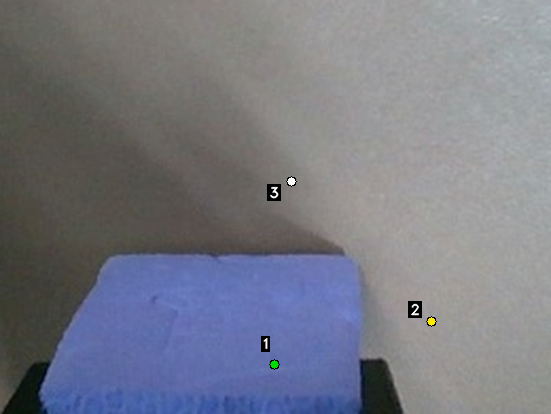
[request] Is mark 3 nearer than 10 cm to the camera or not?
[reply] no
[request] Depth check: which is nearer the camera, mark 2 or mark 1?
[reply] mark 1
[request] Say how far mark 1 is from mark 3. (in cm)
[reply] 5.6
